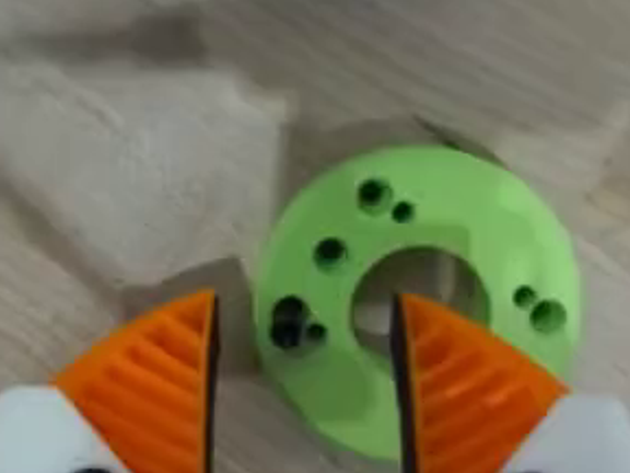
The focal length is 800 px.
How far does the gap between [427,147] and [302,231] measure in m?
0.039

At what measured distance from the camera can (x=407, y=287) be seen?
0.759ft

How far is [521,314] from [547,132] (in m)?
0.052

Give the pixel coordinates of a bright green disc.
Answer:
(460, 220)

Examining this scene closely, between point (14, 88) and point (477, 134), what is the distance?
0.422 feet

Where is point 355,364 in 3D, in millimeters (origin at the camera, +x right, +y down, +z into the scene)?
(11, 35, 216)

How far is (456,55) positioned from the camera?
0.223 m

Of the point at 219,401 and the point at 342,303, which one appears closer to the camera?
the point at 342,303

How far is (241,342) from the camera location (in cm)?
23.5

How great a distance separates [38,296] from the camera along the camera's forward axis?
9.03 inches

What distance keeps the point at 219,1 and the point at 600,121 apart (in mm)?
110

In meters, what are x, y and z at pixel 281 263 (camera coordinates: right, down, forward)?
(-0.009, 0.007, 0.211)

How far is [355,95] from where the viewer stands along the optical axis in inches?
8.80

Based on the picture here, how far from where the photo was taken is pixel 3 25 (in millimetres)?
216

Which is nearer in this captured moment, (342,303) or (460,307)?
(342,303)

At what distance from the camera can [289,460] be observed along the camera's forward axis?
0.796ft

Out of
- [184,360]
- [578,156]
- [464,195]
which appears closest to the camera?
[184,360]

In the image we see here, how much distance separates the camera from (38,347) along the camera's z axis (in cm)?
23.2
